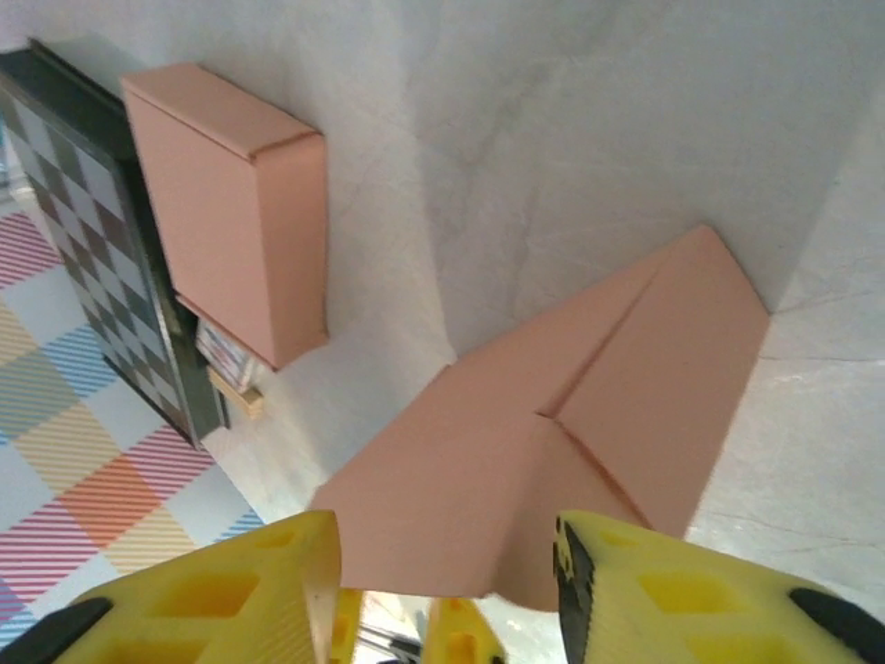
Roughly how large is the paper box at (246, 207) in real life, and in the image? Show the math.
Actual size ≈ 16.8 cm
Endpoints: (212, 74), (287, 362)
Size in pixels = sqrt((287 - 212)^2 + (362 - 74)^2) = 298 px
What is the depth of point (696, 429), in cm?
15.8
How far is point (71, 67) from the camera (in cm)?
39.2
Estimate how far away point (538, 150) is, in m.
0.20
